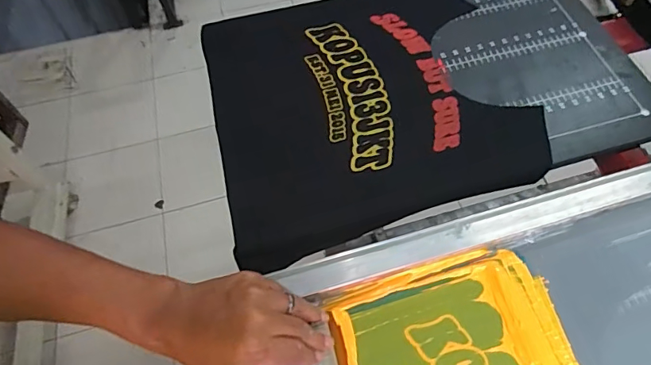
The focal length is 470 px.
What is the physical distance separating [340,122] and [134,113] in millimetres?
1312

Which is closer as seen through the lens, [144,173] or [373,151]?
[373,151]

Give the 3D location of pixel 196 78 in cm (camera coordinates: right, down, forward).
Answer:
(-46.6, -38.6, 175.5)

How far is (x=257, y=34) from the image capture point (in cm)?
72.3

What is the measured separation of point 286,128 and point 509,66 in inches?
13.10

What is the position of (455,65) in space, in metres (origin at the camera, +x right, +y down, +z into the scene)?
(0.189, -0.170, 0.658)

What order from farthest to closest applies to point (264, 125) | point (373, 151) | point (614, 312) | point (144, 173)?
point (144, 173) → point (264, 125) → point (373, 151) → point (614, 312)

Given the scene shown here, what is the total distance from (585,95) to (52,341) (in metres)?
1.39

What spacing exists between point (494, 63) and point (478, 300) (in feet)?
1.15

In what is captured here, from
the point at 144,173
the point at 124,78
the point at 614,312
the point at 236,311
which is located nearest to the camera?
the point at 236,311

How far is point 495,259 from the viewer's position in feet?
1.68

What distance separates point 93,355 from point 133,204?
43.0cm

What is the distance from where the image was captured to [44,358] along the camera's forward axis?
131.4 cm

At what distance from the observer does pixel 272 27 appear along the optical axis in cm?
72.7

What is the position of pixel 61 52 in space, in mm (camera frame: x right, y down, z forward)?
(-1008, -505, 1888)

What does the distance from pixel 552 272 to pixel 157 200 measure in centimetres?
127.6

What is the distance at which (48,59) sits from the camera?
1.85 meters

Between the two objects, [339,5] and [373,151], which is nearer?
[373,151]

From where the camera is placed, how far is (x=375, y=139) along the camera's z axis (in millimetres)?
607

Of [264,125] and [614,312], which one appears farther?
[264,125]

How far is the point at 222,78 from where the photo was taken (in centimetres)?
69.7

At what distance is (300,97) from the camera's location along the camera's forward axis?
685mm

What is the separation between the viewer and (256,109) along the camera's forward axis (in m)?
0.68
